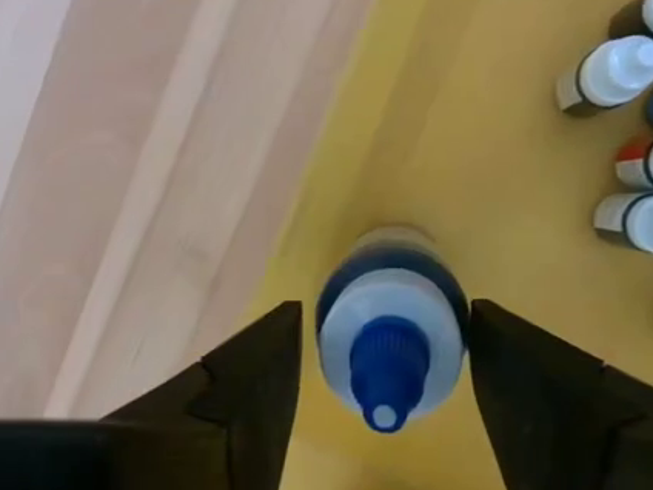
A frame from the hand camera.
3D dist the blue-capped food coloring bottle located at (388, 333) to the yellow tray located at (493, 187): 11.8 centimetres
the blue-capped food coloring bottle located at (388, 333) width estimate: 3.4 centimetres
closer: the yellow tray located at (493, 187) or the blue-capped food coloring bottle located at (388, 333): the blue-capped food coloring bottle
